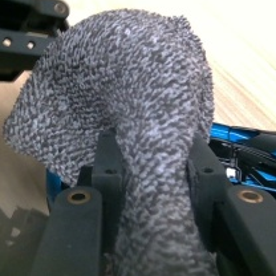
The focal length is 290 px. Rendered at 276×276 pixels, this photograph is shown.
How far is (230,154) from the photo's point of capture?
125 mm

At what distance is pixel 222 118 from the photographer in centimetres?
16.8

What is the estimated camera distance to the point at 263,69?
0.181m

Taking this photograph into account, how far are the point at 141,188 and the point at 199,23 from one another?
0.537 feet

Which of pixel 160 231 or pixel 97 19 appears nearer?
pixel 160 231

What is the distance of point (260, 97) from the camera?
0.173 metres

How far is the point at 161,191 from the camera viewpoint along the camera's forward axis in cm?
6.8

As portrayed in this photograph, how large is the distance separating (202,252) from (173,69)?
0.144ft

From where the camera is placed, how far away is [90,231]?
0.055 m

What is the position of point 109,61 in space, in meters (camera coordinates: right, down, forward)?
(-0.008, -0.021, 0.080)

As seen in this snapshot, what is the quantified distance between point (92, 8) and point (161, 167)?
18.1 cm

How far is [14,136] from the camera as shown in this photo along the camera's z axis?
9.7 cm

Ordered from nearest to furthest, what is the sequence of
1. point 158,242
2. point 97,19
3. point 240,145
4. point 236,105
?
point 158,242, point 97,19, point 240,145, point 236,105

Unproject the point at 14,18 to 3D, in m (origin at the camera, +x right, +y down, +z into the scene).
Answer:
(-0.056, -0.054, 0.125)

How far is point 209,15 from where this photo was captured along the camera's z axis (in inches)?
7.94

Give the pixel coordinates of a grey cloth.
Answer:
[139,167]

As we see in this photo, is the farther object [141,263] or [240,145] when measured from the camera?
[240,145]
